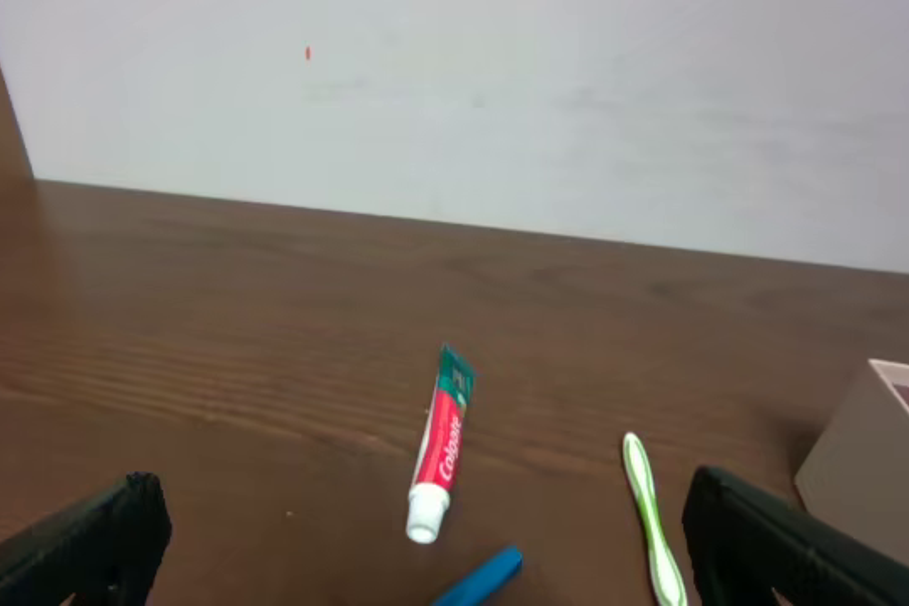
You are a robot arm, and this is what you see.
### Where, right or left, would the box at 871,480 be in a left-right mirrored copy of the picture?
left

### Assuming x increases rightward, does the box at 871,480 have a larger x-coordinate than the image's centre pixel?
yes

